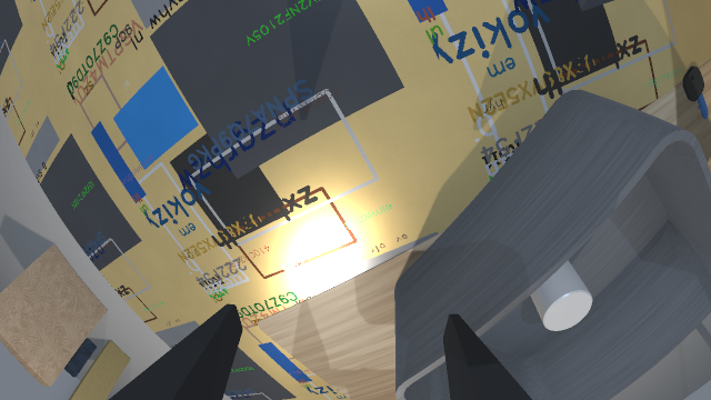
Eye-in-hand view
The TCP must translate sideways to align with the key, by 22.6 centimetres to the right.
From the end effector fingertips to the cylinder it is 12.4 centimetres.
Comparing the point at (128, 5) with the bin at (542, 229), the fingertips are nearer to the bin.
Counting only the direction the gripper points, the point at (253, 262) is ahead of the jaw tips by 8.1 centimetres.
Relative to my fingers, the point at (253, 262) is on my left.
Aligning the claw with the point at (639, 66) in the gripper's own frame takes 16.8 centimetres to the right and 11.0 centimetres up.
